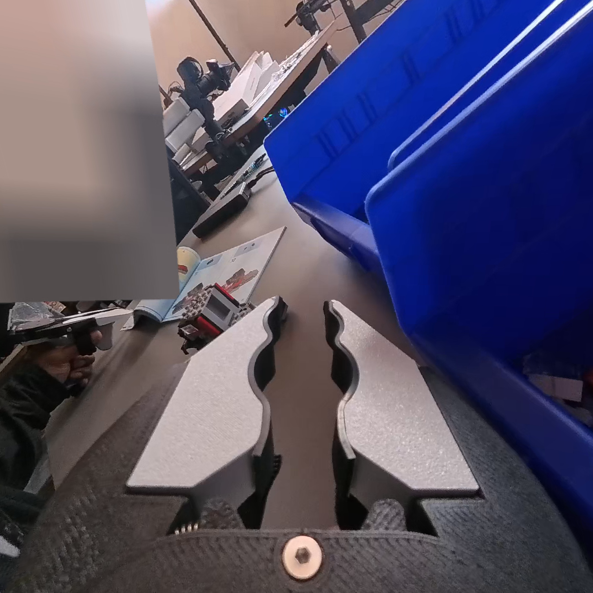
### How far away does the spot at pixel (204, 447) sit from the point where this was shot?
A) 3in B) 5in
A

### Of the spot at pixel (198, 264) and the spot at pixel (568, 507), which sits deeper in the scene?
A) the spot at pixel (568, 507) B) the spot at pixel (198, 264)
B

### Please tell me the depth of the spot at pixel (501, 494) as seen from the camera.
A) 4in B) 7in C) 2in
C

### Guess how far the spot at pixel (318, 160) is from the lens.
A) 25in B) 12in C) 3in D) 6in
B

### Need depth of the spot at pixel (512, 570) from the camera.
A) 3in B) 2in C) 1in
B

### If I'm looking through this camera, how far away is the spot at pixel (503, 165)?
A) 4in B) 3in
A

